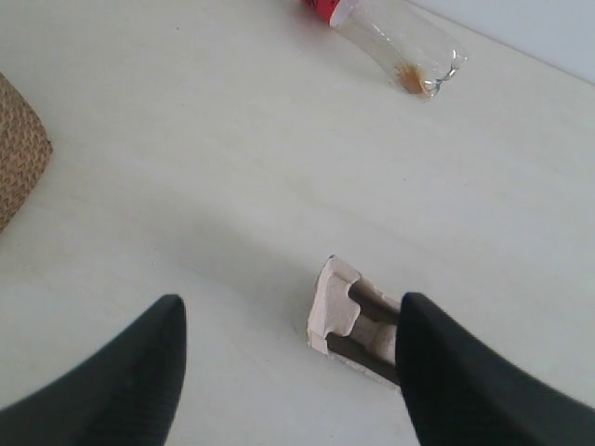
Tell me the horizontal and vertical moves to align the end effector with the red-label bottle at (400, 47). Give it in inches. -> 4.3 right and 2.3 up
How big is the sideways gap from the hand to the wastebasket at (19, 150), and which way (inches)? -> 7.7 left
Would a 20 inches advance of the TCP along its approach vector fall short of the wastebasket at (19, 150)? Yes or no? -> No
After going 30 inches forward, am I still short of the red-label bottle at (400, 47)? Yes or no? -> No
